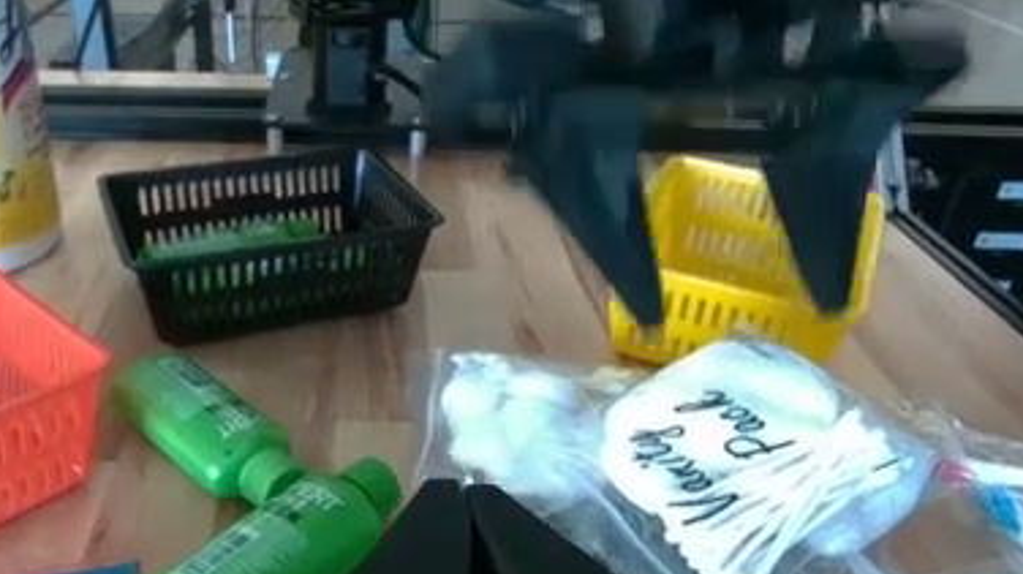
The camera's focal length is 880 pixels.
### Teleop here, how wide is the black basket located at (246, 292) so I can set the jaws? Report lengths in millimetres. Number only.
151

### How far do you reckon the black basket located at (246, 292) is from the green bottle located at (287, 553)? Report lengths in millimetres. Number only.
176

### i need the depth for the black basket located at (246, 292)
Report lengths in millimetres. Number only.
431

